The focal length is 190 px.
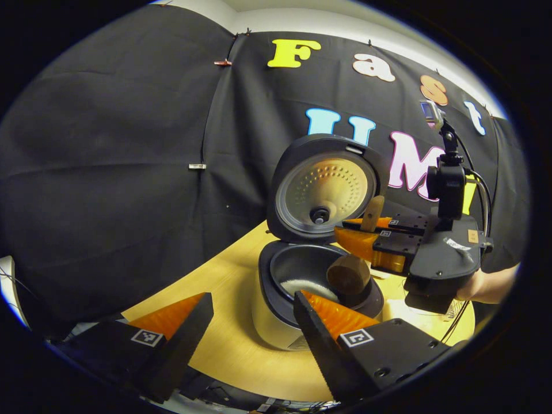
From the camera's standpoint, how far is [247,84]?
771 millimetres

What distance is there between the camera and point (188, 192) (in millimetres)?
844

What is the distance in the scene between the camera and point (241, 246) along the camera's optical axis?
0.606 metres

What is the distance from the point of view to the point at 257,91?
2.552 feet

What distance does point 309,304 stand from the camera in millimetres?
114

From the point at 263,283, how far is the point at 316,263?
6.98 inches

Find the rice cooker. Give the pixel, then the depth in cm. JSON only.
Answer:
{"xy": [283, 322], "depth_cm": 19.2}

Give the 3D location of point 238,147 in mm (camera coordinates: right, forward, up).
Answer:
(-188, 882, 350)

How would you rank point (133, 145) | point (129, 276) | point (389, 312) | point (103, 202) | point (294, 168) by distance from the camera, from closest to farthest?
point (294, 168), point (389, 312), point (103, 202), point (133, 145), point (129, 276)

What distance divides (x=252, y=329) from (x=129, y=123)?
2.593 ft

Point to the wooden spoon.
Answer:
(349,273)

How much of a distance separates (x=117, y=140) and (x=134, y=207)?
1.002ft

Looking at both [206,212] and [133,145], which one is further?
[206,212]

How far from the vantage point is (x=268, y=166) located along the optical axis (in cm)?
86.5

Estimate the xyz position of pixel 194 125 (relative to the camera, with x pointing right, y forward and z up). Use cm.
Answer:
(-38.0, 74.8, 45.3)

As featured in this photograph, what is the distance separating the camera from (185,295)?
32.8cm

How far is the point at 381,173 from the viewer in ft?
0.970

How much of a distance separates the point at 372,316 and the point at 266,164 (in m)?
0.806
